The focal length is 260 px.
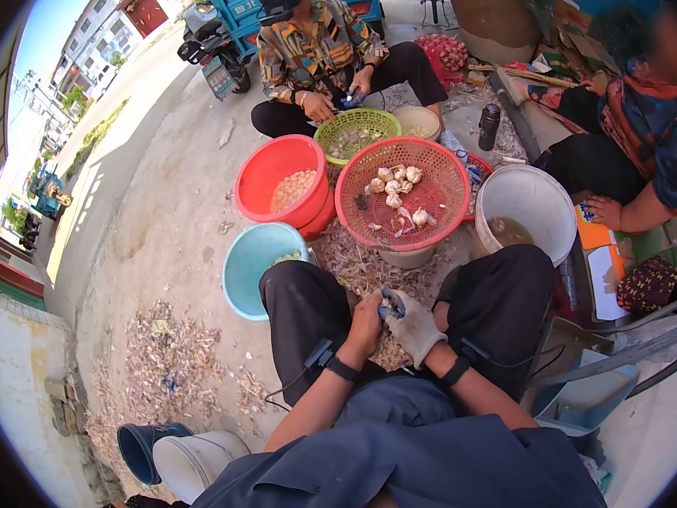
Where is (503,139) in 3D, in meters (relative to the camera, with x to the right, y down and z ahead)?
(0.769, -0.527, 0.950)

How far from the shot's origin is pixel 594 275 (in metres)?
0.46

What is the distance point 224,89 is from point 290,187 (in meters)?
1.17

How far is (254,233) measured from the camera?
0.87 metres

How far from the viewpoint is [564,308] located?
0.57 m

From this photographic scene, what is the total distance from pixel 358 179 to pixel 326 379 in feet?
1.83

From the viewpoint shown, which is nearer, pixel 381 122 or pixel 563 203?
pixel 563 203

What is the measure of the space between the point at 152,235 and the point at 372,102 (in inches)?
65.68

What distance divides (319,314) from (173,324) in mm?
1151

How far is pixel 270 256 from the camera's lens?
3.110 ft

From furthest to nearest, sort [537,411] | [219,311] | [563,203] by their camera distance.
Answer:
[219,311] → [563,203] → [537,411]

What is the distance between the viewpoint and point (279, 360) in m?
0.49

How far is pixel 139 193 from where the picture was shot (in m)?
1.76

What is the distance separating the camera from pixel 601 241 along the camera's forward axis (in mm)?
467

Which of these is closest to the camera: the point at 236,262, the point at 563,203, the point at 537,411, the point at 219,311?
the point at 537,411

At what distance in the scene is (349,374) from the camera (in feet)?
1.41

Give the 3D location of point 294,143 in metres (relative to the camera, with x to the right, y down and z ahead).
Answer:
(-0.175, -0.431, 0.947)

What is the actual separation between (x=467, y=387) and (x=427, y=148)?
678 mm

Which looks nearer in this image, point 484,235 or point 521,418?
point 521,418

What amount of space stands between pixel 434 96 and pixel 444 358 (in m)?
0.94

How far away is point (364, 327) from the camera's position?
1.512ft

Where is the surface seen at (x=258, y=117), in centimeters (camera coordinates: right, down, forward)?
(-31.2, -51.7, 86.5)
